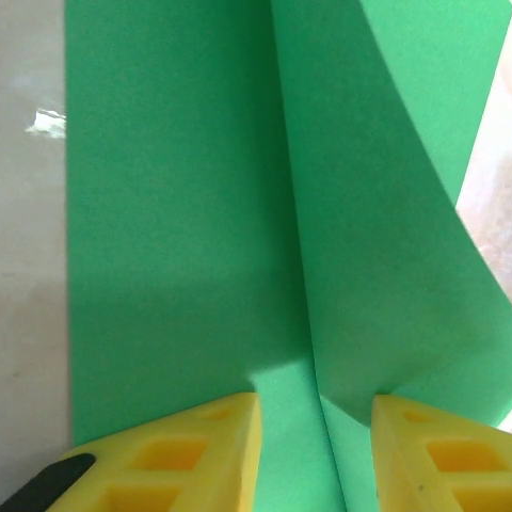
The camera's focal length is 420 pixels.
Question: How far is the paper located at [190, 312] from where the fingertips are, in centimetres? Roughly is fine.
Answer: 4

